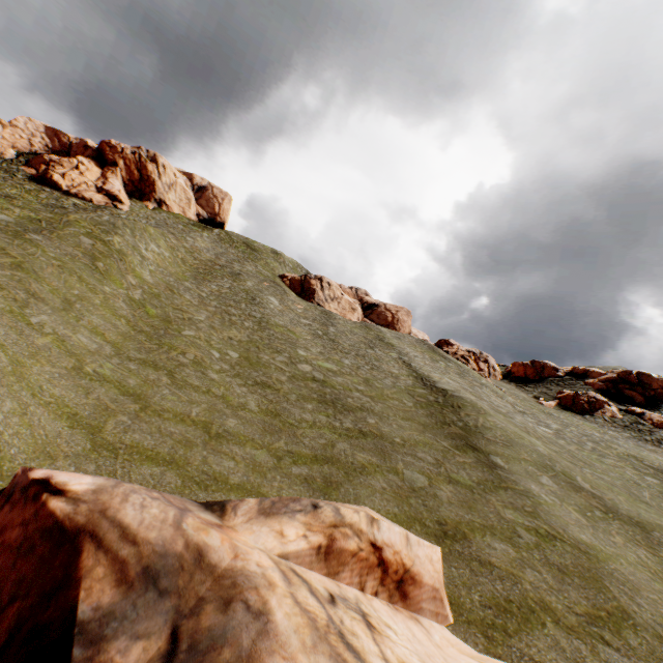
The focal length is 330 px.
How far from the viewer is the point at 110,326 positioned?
18.6 metres

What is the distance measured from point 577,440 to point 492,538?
26503 millimetres

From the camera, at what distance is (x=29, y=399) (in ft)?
33.9

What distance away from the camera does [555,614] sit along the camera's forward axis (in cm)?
975

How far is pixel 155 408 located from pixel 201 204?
227 feet

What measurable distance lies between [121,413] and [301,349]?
1836cm

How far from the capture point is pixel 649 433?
1522 inches

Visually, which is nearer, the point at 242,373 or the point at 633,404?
the point at 242,373

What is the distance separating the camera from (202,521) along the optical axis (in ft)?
21.3

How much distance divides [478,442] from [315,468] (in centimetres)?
1173

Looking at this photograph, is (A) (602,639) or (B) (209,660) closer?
(B) (209,660)

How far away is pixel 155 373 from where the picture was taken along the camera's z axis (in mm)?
16938

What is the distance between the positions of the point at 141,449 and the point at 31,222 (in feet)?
70.8

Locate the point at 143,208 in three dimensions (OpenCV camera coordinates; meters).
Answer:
(-33.30, -21.74, 58.72)

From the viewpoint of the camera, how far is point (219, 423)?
1528 cm

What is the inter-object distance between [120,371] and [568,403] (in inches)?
2127

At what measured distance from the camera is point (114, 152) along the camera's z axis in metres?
59.5

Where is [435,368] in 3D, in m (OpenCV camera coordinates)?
(12.16, 4.30, 38.72)

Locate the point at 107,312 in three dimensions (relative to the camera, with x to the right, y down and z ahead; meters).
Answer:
(-13.27, -1.13, 19.61)

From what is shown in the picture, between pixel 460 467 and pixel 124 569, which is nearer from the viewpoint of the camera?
pixel 124 569

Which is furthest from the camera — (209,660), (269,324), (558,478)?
(269,324)

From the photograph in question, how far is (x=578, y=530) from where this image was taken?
1454cm

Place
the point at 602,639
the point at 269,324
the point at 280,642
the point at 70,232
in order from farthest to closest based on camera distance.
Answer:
the point at 269,324
the point at 70,232
the point at 602,639
the point at 280,642
